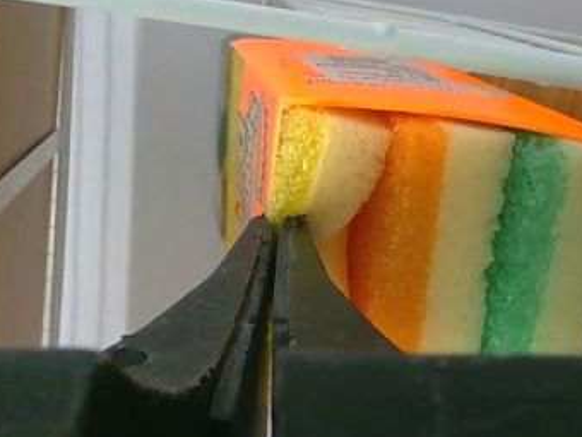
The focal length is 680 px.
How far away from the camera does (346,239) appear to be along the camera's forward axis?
145mm

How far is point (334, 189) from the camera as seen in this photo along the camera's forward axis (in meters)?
0.136

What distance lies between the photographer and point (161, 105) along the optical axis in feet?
1.006

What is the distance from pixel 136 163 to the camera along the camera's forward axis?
0.316 metres

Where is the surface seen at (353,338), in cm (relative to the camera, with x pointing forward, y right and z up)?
(8.5, 0.8, -1.5)

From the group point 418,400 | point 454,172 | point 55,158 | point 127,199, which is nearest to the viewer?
point 418,400

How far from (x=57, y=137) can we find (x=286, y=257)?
7.98 inches

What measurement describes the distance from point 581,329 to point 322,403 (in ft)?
0.413

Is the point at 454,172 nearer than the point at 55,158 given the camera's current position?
Yes

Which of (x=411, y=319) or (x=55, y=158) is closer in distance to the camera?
(x=411, y=319)

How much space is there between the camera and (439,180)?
0.431ft

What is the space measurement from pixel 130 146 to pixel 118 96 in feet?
0.078

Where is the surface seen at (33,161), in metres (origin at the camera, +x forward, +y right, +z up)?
(0.254, -0.097, 0.022)

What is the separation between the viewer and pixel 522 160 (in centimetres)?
13.0

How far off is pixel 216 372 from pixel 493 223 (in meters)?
0.082

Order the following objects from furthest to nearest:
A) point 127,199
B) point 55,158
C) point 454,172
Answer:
point 127,199 > point 55,158 > point 454,172

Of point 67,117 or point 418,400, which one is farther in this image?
point 67,117

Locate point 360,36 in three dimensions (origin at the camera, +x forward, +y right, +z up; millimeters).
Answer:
(102, 11, 28)

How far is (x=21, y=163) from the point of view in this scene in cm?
23.8

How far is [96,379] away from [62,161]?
283 millimetres

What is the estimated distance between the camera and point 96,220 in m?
0.324

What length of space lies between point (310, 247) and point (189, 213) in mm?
209

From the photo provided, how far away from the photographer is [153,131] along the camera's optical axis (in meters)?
0.311
